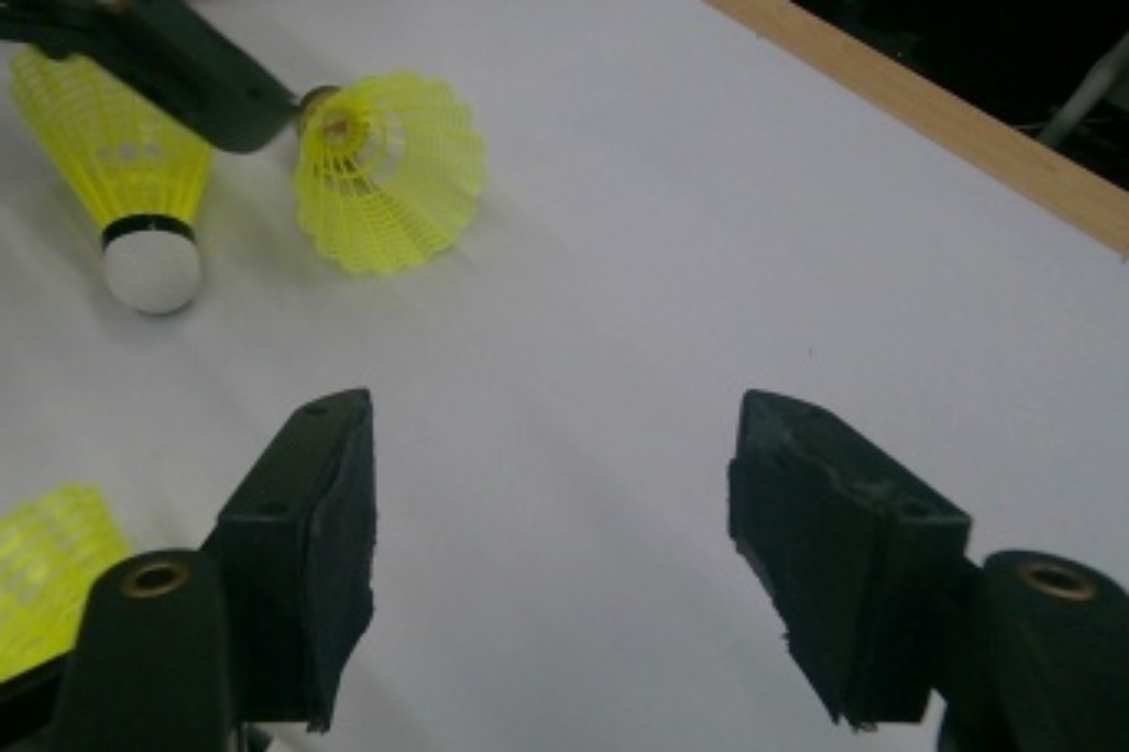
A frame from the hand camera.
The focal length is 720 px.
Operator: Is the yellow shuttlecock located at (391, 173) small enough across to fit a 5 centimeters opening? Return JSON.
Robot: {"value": false}
